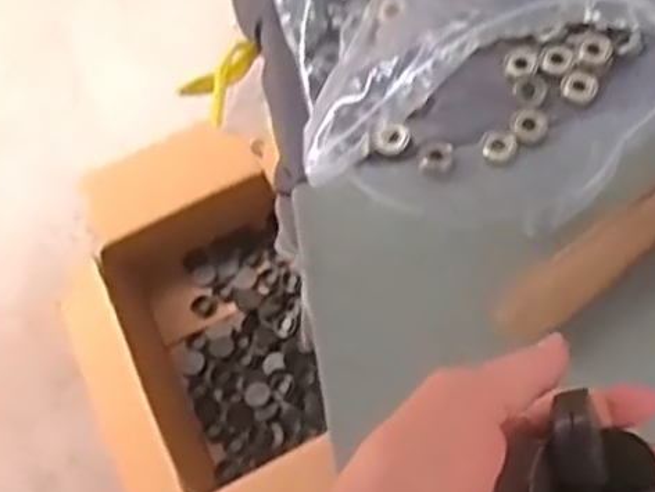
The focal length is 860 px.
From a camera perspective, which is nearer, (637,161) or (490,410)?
(490,410)

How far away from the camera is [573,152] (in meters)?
0.481

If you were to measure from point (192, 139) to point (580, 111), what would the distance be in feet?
2.726

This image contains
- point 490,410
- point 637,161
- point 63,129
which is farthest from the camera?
point 63,129

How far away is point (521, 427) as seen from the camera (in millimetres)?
283

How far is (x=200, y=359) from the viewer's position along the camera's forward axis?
1240mm

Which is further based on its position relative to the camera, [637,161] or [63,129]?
[63,129]

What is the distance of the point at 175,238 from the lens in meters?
1.269

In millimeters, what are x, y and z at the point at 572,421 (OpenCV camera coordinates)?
(82, 59, 280)

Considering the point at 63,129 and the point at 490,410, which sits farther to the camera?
the point at 63,129

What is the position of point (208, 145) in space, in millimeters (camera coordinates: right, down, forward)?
(-159, -140, 1255)

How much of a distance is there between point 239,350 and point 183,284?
12.8 cm

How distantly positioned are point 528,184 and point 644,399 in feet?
0.655

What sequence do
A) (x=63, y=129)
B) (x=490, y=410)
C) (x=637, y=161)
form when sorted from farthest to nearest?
(x=63, y=129)
(x=637, y=161)
(x=490, y=410)

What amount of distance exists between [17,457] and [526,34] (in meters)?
1.008

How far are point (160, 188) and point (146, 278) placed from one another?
0.127 m

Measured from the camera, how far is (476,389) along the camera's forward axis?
0.896 feet

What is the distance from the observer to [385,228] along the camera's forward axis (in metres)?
0.466

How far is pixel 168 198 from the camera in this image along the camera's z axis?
4.121 ft

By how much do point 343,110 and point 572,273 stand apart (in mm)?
142

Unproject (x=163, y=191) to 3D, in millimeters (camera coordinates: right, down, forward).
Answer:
(-220, -76, 1256)

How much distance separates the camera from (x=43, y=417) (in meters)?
1.270

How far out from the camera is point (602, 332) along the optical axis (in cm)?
43.0
